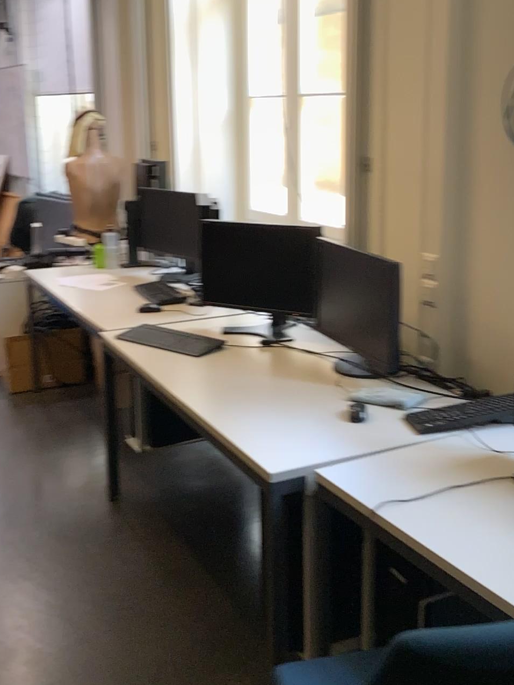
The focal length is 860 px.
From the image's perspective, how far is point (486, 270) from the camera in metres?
2.81

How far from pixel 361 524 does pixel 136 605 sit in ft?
4.04

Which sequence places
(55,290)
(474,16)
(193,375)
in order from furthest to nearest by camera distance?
1. (55,290)
2. (193,375)
3. (474,16)

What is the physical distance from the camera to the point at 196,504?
12.0 feet

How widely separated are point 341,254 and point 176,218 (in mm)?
1778

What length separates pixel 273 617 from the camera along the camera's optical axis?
2.32 m

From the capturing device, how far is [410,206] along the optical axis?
3.14m

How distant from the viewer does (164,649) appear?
2724 mm

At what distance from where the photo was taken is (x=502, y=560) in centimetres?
176

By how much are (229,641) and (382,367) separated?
3.22 feet

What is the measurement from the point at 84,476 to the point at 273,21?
2.67 meters

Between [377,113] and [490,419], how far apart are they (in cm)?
132

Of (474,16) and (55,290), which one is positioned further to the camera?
(55,290)

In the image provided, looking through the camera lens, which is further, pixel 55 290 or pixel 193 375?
pixel 55 290

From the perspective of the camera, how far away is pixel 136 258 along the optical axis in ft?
15.7

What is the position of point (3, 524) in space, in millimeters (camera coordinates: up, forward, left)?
(-717, 3541, 1004)

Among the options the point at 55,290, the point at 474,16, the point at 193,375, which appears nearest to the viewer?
the point at 474,16

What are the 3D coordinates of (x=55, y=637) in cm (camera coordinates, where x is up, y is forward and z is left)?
(-91, 281, 63)

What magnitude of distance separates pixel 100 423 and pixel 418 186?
2282 millimetres

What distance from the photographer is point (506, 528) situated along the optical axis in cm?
188

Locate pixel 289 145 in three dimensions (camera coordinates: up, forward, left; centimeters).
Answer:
(84, 359, -14)

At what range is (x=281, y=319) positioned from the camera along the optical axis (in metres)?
3.43
